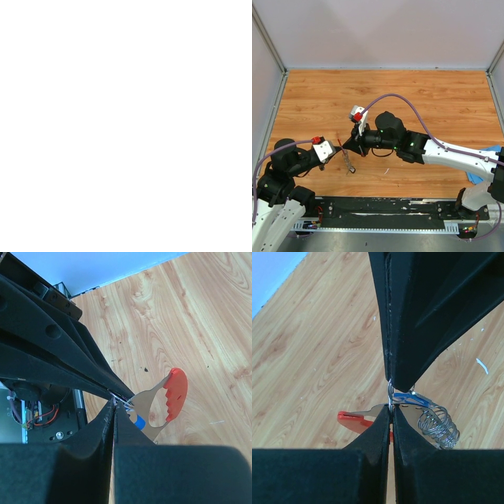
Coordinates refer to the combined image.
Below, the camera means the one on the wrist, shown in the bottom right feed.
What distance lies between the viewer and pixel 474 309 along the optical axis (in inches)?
4.29

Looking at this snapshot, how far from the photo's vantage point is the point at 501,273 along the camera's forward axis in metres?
0.102

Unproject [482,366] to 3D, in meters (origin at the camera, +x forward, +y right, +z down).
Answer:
(0.360, 0.171, -0.019)

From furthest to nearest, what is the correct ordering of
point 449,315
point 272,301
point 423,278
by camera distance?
point 272,301
point 449,315
point 423,278

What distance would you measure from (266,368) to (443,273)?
20.72 inches

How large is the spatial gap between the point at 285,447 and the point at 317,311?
1.050 feet

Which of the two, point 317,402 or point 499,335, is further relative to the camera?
point 317,402

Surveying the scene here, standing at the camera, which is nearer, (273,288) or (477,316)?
(477,316)

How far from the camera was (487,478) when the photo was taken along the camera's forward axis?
30 millimetres

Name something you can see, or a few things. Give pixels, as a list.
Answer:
- small blue-headed key (411, 399)

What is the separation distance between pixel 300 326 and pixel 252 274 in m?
0.223

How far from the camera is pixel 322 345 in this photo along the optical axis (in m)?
0.504

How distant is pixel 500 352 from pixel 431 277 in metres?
0.324

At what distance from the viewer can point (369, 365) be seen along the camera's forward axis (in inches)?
17.22

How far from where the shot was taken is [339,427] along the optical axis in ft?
1.326

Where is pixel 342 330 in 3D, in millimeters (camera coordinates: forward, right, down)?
(503, -77, -104)

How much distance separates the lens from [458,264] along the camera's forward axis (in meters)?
0.093

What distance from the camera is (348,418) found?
173mm
